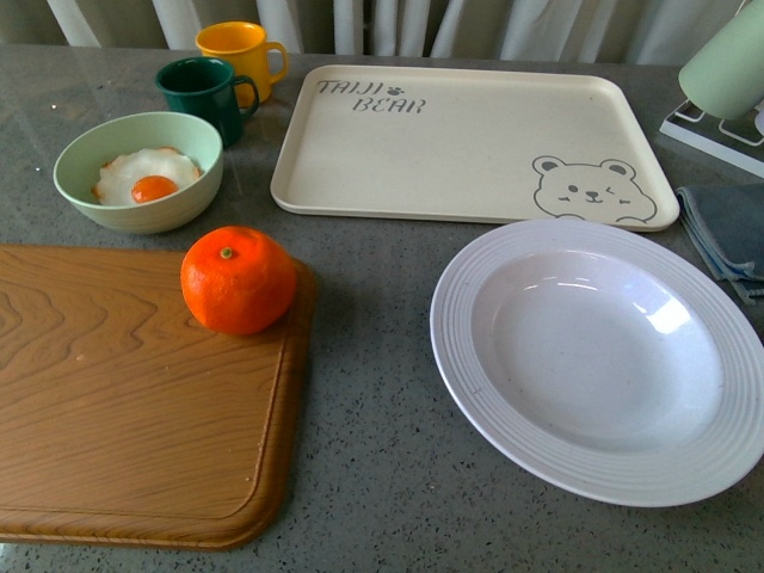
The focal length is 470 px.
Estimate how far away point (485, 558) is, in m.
0.264
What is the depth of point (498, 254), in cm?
36.2
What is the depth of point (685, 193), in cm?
44.4
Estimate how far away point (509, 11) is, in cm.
61.9
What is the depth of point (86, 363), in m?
0.317
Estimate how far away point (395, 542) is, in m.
0.268
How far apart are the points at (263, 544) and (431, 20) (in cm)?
62.3
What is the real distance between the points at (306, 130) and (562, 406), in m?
0.387
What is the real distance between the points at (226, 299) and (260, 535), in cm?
14.1
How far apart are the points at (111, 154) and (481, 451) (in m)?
0.409
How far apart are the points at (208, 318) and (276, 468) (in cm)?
10.7
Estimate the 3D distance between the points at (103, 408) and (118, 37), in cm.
57.6
